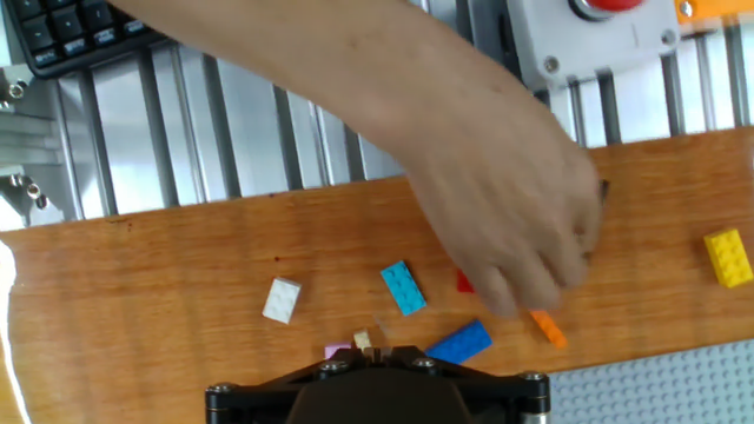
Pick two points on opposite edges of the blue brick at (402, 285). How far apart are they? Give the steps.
True size: about 3.2 cm
Opposite edges: (392, 266), (415, 310)
Apparent size = sqrt((415 - 392)^2 + (310 - 266)^2) = 50 px
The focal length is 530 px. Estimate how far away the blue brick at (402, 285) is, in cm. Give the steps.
Distance from the camera = focal length * true size / apparent size = 530 * 3.2 / 50 = 33.9 cm
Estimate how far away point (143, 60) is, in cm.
33.5
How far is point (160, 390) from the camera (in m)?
0.351
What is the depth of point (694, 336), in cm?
33.9
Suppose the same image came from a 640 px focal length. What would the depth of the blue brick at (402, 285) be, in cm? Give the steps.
Distance from the camera = focal length * true size / apparent size = 640 * 3.2 / 50 = 41.0 cm
